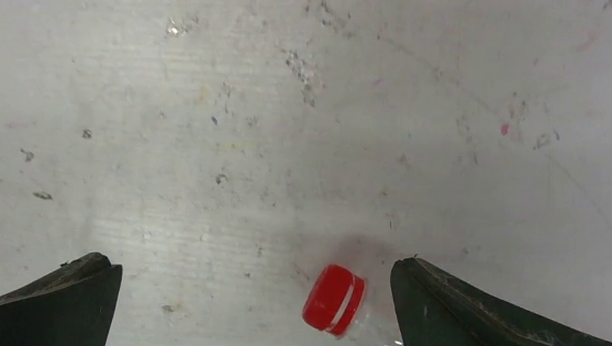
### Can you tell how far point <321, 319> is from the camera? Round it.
I'd estimate 22cm.

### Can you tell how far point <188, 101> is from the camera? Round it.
I'd estimate 25cm.

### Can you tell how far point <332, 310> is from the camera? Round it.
I'd estimate 22cm.

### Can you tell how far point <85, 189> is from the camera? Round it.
I'd estimate 26cm.

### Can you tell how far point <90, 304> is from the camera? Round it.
I'd estimate 12cm.

